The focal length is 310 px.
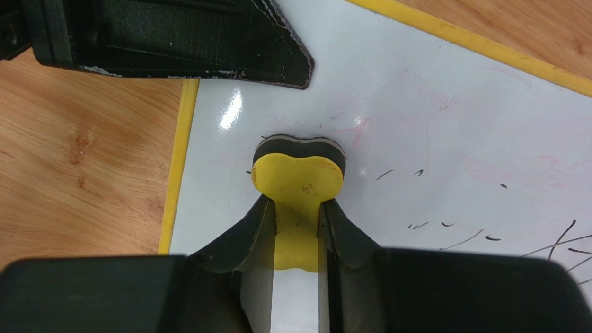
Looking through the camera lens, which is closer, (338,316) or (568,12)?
(338,316)

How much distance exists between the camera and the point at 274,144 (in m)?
0.125

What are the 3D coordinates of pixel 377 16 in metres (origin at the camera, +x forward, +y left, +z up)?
(0.119, -0.032, 0.059)

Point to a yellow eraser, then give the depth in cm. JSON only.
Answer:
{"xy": [298, 179], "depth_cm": 12.3}

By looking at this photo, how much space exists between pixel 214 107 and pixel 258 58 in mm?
35

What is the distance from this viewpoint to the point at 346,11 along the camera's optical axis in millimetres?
119

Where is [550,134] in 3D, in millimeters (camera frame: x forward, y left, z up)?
(146, -122, 16)

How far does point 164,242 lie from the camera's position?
17.5cm

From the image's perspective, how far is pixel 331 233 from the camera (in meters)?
0.094

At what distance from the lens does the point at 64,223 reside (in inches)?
10.40

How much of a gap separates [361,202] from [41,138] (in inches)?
10.97

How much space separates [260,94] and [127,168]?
19.4 cm

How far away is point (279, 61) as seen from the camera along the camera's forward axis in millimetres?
119

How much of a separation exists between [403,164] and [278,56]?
0.081m

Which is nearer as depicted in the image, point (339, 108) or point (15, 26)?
point (15, 26)

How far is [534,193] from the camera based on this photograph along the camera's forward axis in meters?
0.161

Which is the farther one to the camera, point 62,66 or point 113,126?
point 113,126

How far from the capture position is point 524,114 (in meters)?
0.140
